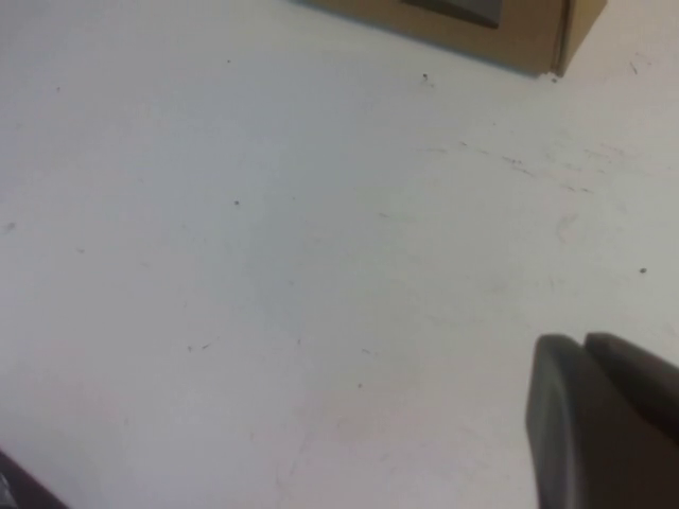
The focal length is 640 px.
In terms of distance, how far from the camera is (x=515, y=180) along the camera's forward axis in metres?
0.444

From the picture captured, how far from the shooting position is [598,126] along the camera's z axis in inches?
17.98

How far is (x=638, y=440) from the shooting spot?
0.082 metres

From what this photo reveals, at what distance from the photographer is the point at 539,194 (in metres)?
0.436

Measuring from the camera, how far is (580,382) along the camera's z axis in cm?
9.6

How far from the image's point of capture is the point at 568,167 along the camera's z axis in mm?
443

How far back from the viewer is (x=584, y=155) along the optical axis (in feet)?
1.463

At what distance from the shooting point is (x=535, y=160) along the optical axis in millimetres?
450
